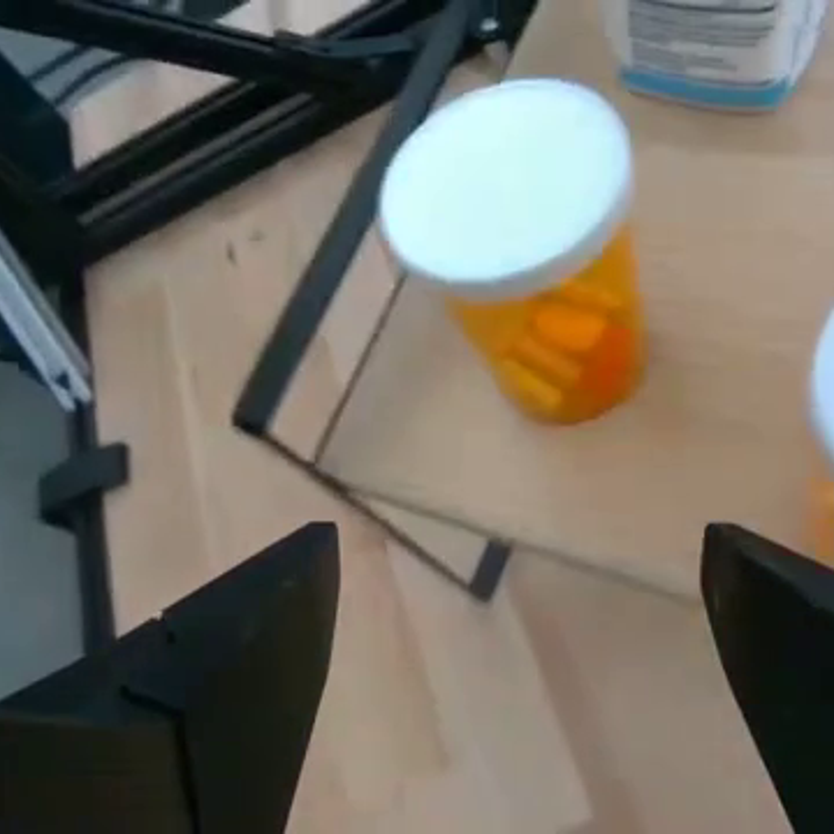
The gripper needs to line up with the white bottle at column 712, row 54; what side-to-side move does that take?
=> 5.5 centimeters to the right
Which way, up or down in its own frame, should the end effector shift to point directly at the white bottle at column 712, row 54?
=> up
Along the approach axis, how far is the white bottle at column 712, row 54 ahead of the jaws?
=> approx. 11.7 centimeters
